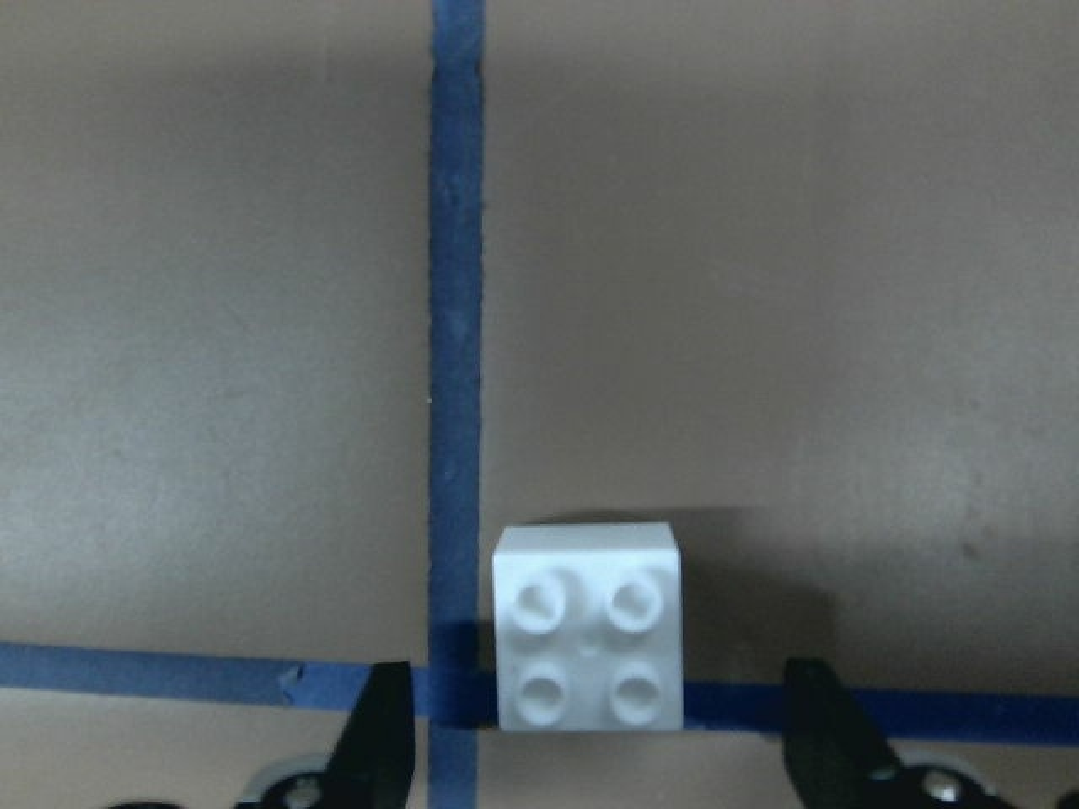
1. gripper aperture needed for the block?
I'd say 3.2 cm.
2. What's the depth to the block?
Estimated at 13.8 cm.
